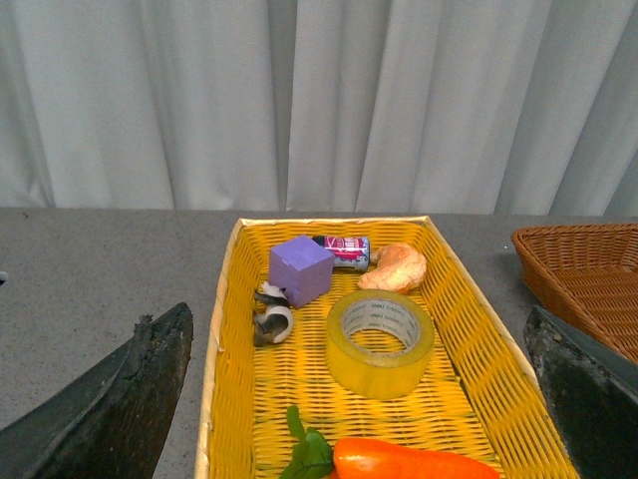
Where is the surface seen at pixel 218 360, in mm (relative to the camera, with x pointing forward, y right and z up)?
(352, -88, -102)

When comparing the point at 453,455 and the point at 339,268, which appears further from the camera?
the point at 339,268

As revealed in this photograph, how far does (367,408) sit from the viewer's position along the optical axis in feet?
1.258

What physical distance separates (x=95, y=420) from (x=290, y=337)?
39.7 cm

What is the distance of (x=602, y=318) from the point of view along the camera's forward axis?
0.503 metres

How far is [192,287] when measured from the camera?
528 millimetres

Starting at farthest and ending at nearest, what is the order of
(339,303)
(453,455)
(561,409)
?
(339,303) > (453,455) > (561,409)

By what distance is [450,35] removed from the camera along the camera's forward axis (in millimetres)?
574

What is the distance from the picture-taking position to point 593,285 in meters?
0.559

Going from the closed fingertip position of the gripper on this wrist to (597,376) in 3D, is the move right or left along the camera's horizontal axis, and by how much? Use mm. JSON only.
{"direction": "right", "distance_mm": 43}

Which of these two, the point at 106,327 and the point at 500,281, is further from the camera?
the point at 500,281

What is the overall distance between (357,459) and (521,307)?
337 mm

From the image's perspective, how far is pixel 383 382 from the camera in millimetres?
375

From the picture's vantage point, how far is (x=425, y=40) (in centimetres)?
55.6

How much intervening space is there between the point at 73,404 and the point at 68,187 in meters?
0.720

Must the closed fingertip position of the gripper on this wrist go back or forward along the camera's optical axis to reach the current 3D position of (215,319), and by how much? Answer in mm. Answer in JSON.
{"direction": "forward", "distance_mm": 280}

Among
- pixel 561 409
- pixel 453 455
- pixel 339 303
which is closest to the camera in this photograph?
pixel 561 409

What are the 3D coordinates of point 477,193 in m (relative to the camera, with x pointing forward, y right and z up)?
(0.725, 0.290, 0.096)

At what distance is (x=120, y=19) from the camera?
1.763 feet

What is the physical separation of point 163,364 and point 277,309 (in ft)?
1.192

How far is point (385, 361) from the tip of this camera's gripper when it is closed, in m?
0.285

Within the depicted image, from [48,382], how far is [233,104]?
1.412 feet

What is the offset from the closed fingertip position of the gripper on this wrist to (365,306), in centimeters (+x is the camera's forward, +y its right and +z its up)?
(34.2, 4.2, -5.0)

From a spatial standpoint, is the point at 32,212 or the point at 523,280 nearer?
the point at 523,280

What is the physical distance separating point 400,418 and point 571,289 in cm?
33.9

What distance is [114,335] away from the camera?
45.0 centimetres

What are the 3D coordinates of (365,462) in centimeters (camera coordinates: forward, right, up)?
(30.4, 3.6, -16.7)
